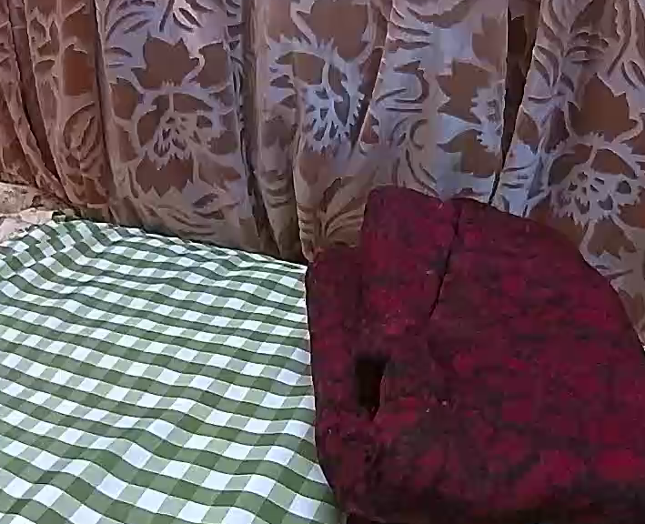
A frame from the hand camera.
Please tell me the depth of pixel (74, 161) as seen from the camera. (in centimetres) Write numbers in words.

sixty-five centimetres

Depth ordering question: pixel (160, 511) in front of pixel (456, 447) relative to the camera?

no

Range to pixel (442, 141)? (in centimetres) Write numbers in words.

fifty centimetres

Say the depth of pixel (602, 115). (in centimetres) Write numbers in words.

forty-seven centimetres

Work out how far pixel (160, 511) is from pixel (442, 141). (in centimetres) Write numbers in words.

thirty-nine centimetres

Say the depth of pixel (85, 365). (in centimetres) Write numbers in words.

forty-two centimetres

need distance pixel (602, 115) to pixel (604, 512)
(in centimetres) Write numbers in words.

thirty-nine centimetres

